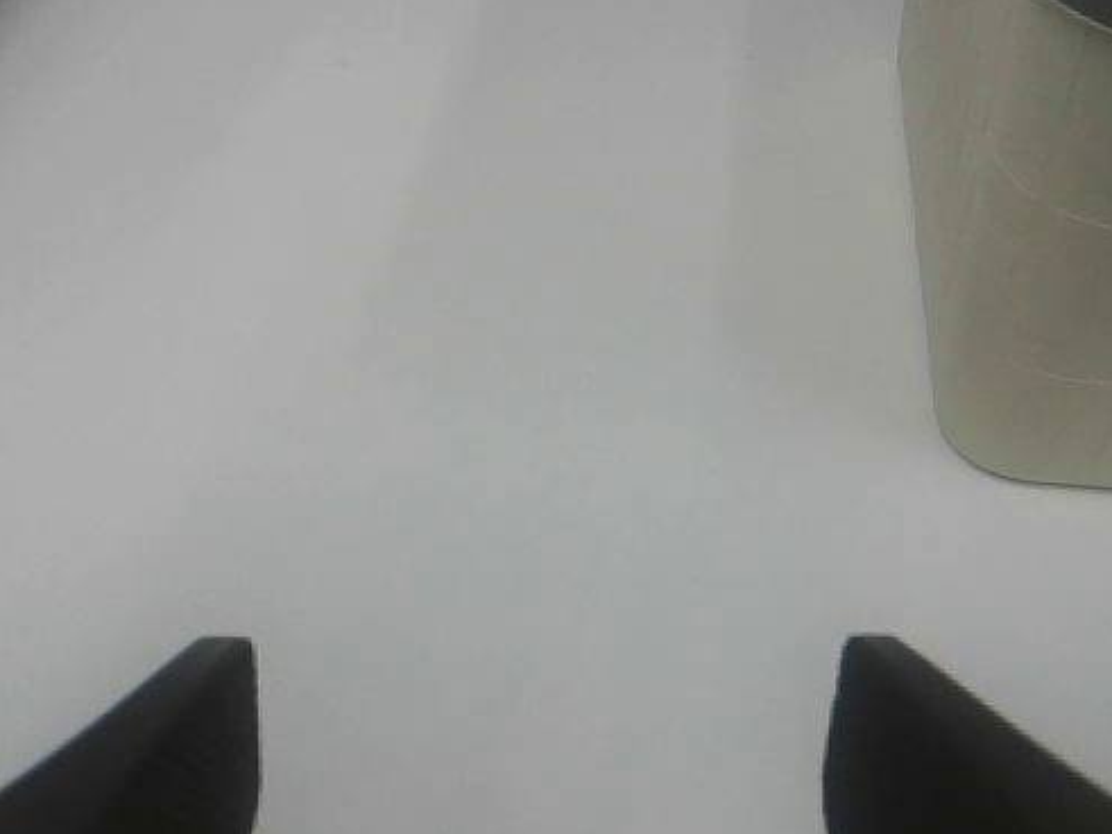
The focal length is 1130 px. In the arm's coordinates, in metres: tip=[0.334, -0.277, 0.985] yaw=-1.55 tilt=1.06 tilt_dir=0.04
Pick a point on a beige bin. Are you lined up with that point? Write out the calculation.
Beige bin: pixel (1097, 236)
Spot straight below the gripper: below the picture
Offset right in the picture ≈ 0.162 m
Offset up in the picture ≈ 0.199 m
Picture right, in the arm's axes = (cos(yaw), sin(yaw)) = (cos(-1.55), sin(-1.55)) = (0.021, -1.000)
Picture up, in the arm's axes = (-sin(yaw), cos(yaw)) = (1.000, 0.021)
Move = offset right × picture right + offset up × picture up = 0.162 × (0.021, -1.000) + 0.199 × (1.000, 0.021) = (0.202, -0.158) m
New position = tip + move = (0.334, -0.277) + (0.202, -0.158) = (0.536, -0.435) m
Length of the move = √(0.202² + (-0.158)²) = 0.256 m
Lined up (within 0.02 m)? 0.256 ≥ 0.02, so no
